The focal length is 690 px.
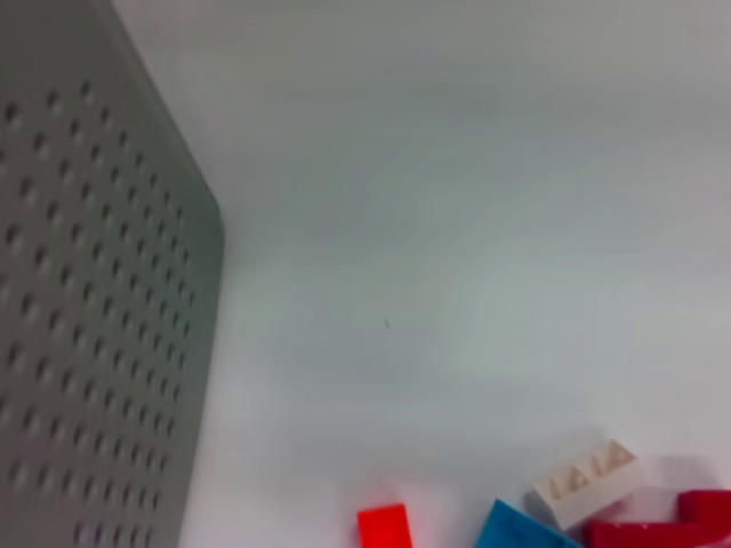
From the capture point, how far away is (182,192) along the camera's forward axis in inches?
8.50

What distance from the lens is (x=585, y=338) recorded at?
244 millimetres

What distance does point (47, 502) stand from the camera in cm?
15.0

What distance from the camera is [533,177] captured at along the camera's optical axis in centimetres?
26.8

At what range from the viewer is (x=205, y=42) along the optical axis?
0.310 meters

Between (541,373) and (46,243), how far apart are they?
16.4 centimetres

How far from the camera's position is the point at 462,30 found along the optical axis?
0.297m

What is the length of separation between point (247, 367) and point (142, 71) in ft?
0.359

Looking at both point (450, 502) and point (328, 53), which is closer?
point (450, 502)

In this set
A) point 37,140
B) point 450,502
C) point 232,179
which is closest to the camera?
point 37,140

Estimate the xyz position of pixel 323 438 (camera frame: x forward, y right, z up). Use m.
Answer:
(0.240, -0.012, -0.056)

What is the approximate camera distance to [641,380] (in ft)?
0.776

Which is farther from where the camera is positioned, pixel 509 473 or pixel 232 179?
pixel 232 179

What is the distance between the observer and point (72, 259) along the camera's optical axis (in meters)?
0.156

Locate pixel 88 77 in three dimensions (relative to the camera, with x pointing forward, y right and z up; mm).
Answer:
(159, -61, 46)

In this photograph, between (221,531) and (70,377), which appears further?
(221,531)

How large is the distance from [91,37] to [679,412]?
0.207 metres

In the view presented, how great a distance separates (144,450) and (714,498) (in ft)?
0.546

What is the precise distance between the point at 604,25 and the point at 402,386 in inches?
6.82

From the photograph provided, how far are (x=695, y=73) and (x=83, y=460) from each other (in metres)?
0.259

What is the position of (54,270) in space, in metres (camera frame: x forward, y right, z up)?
(0.149, -0.065, 0.002)

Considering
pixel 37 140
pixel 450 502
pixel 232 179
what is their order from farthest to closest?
pixel 232 179 → pixel 450 502 → pixel 37 140

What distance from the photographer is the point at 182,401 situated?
0.219 m
